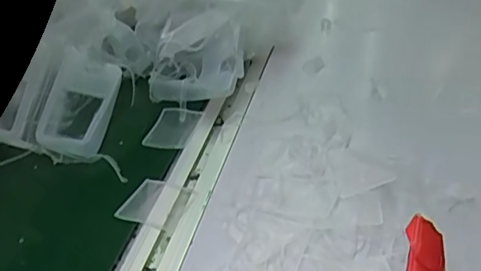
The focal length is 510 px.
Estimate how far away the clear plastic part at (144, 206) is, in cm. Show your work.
Edges: (113, 215), (192, 189)
Actual size ≈ 6.4 cm
Size in pixels = √((192 - 113)² + (215 - 189)²) = 83 px
Depth = focal length × actual size / size in pixels = 510 × 6.4 / 83 = 39.3 cm
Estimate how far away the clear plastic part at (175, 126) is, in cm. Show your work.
Edges: (141, 144), (202, 112)
Actual size ≈ 6.3 cm
Size in pixels = √((202 - 141)² + (144 - 112)²) = 69 px
Depth = focal length × actual size / size in pixels = 510 × 6.3 / 69 = 46.6 cm
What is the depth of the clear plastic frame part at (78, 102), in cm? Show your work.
Edges: (97, 62), (62, 153)
Actual size ≈ 9.0 cm
Size in pixels = √((97 - 62)² + (153 - 62)²) = 97 px
Depth = focal length × actual size / size in pixels = 510 × 9.0 / 97 = 47.3 cm
